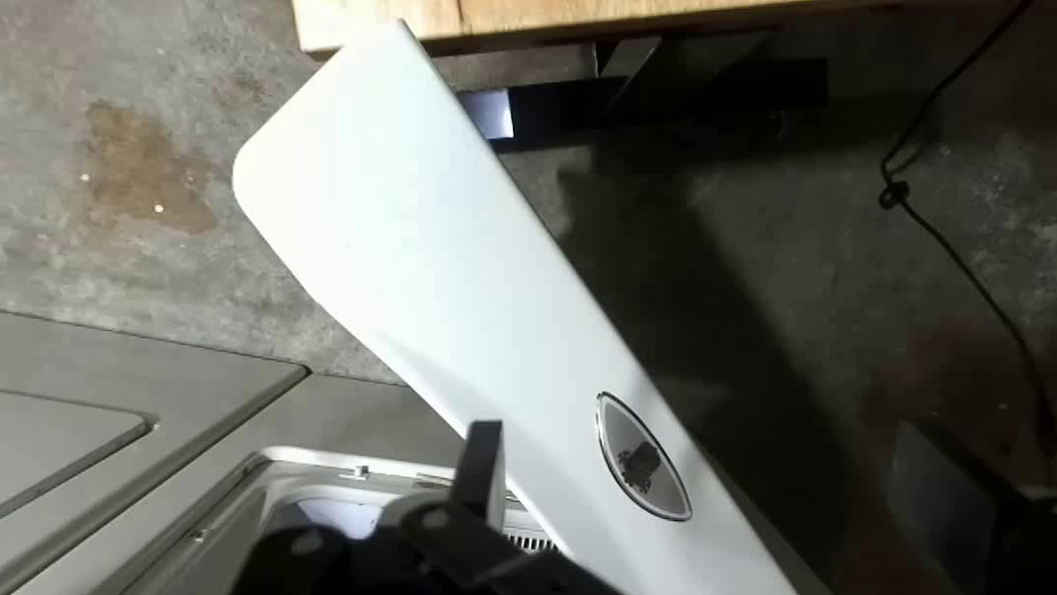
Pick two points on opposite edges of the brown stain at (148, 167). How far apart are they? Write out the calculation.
True size: about 18.8 cm
Edge pixels: (89, 162), (207, 172)
Size in the image = sqrt((207 - 89)^2 + (172 - 162)^2) = 118 px
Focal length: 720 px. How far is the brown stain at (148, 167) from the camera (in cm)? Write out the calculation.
Depth = focal length * true size / size in the image = 720 * 18.8 / 118 = 114.7 cm
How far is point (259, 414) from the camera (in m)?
1.00
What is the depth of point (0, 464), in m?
0.68
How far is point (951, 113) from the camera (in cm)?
123.3
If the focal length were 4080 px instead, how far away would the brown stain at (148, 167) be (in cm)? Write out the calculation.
Depth = focal length * true size / size in the image = 4080 * 18.8 / 118 = 650.0 cm
